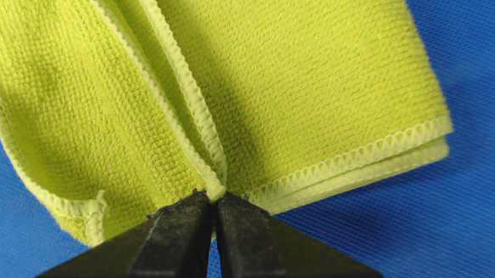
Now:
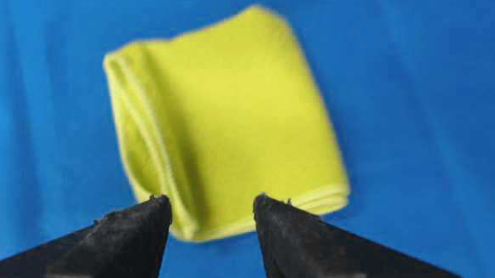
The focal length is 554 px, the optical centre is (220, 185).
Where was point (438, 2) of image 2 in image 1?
out of view
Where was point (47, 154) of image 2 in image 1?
out of view
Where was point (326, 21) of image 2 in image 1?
out of view
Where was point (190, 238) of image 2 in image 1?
hidden
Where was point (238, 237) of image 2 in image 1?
hidden
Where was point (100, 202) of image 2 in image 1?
out of view
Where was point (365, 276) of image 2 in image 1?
on the gripper
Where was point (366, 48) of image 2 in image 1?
out of view
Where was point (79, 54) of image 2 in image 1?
out of view
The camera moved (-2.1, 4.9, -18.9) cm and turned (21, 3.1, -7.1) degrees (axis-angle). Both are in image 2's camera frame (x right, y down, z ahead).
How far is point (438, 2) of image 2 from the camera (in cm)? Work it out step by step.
Same point in image 1: out of view, so can't triangulate
Depth ≈ 42.9 cm
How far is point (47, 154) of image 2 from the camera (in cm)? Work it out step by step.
Same point in image 1: out of view, so can't triangulate
Depth ≈ 37.8 cm
